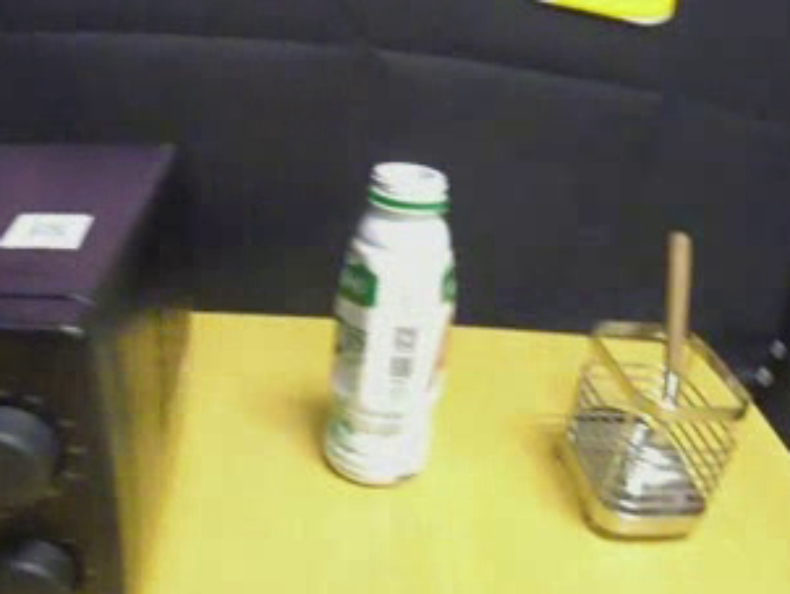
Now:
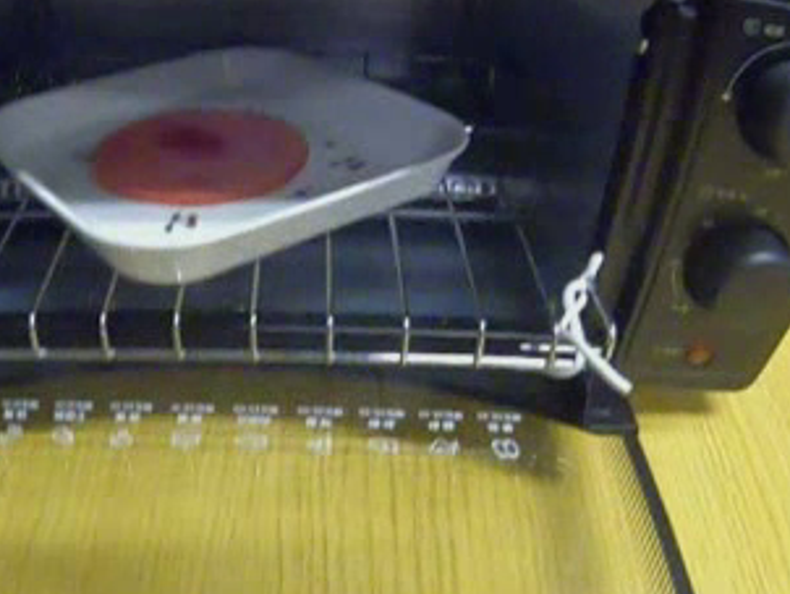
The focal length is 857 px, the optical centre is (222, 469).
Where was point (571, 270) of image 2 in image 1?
out of view
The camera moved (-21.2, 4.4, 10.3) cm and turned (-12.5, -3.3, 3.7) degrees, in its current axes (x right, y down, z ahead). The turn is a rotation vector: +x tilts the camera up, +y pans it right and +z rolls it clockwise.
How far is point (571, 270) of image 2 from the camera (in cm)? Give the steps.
Same point in image 1: out of view, so can't triangulate
Depth ≈ 24.5 cm
